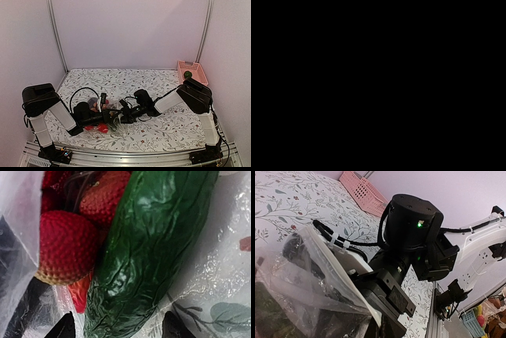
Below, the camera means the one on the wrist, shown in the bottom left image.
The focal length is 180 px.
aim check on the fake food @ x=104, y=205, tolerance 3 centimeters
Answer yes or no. No.
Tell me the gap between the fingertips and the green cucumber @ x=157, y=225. From the end effector fingertips to the green cucumber @ x=157, y=225 it is 6.5 centimeters.
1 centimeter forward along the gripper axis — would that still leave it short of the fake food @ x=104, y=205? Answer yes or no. Yes.
